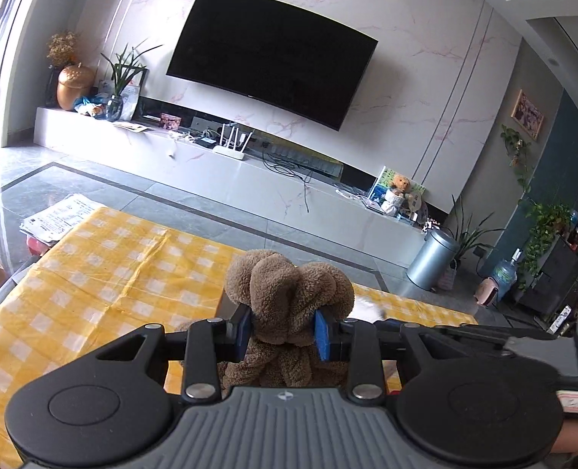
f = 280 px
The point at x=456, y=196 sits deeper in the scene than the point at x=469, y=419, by 198 cm.
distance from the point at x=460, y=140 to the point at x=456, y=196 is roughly 47 cm
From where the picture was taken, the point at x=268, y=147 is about 187 cm away.
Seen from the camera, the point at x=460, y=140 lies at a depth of 181 cm.
